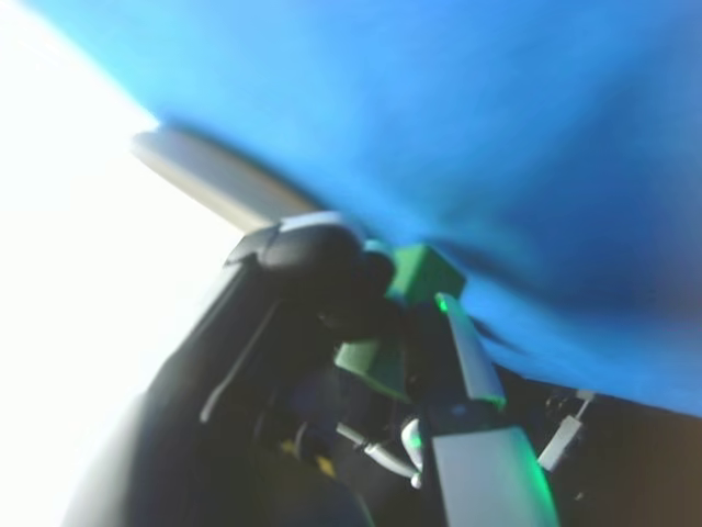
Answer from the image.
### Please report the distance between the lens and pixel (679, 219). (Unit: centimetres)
6.5 centimetres

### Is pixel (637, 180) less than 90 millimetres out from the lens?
yes

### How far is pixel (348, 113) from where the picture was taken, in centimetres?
9.1 centimetres

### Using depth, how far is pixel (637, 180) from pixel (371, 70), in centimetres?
5.1 centimetres

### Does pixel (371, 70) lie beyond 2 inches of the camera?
yes

